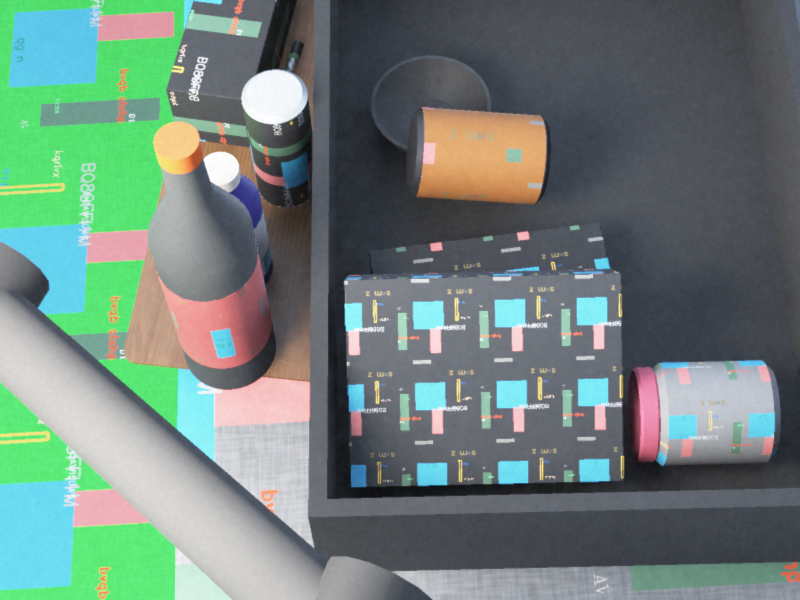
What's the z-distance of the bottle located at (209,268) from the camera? 1.09 meters.
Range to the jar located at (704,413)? 1.15 meters.
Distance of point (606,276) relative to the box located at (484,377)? 0.12 meters.
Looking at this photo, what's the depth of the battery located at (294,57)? 1.40 meters.
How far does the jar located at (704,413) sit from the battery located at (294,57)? 0.51 meters.
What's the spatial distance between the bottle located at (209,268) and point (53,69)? 1.31 meters.
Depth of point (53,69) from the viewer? 2.30 meters.
